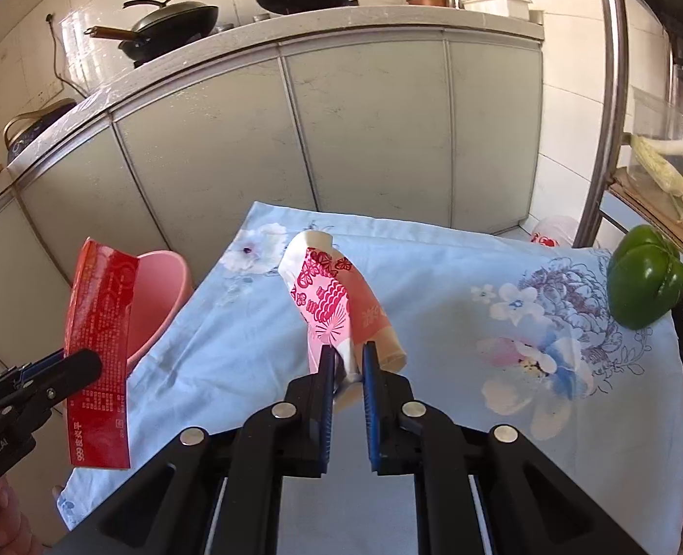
What's the distance between the pink-and-white paper packet near (331,305) and the point at (363,268) (millimetres)? Leave out the unit.
Answer: 170
what is distance of the point at (156,429) to the camera
In millimetres, please. Leave out the unit.
Answer: 193
The point at (486,190) and the point at (441,368): distance (millimetres)? Leave out the unit.
Answer: 832
i need the depth for the pink-and-white paper packet near (331,305)
In millimetres, please. Leave out the unit.
Answer: 133
